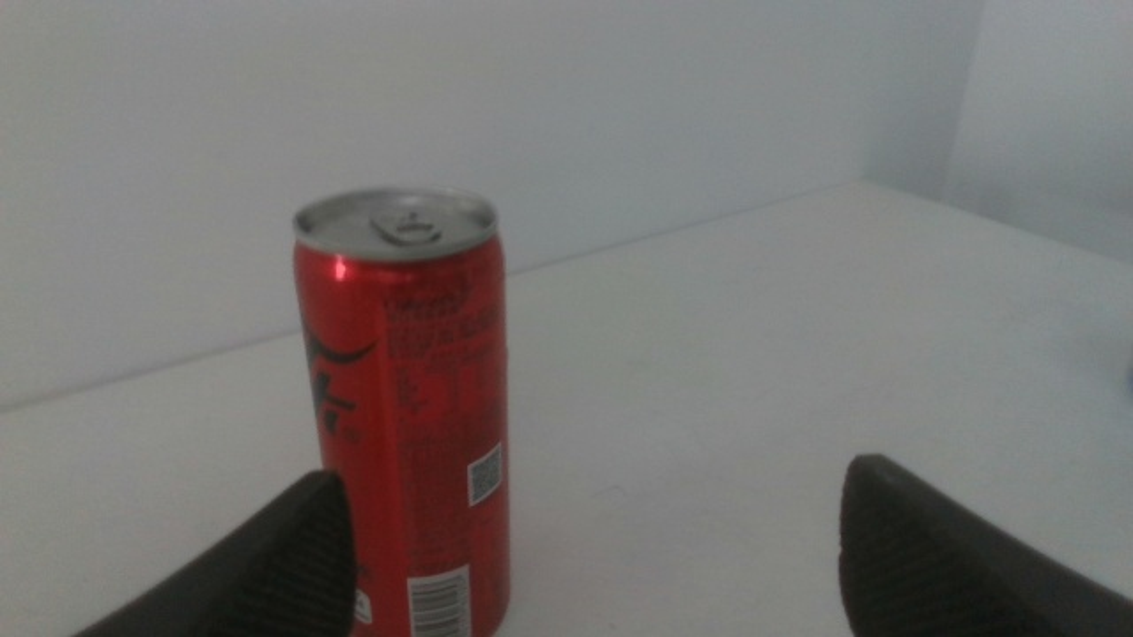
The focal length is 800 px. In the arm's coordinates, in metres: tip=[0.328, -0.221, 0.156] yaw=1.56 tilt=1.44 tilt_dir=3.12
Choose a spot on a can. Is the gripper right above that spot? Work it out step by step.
Can: at (406, 407)
Going straight down, the gripper lands: below the image
Gap right in the image ≈ -0.044 m
Gap up in the image ≈ 0.090 m
Image right, in the arm's axes = (cos(yaw), sin(yaw)) = (cos(1.56), sin(1.56)) = (0.011, 1.000)
Image up, in the arm's axes = (-sin(yaw), cos(yaw)) = (-1.000, 0.011)
Move = gap right * image right + gap up * image up = -0.044 * (0.011, 1.000) + 0.090 * (-1.000, 0.011) = (-0.090, -0.043) m
Goal = tip + move = (0.328, -0.221) + (-0.090, -0.043) = (0.238, -0.264) m
Length of the move = sqrt((-0.090)^2 + (-0.043)^2) = 0.100 m
Lined up (within 0.02 m)? 0.100 >= 0.02, so no
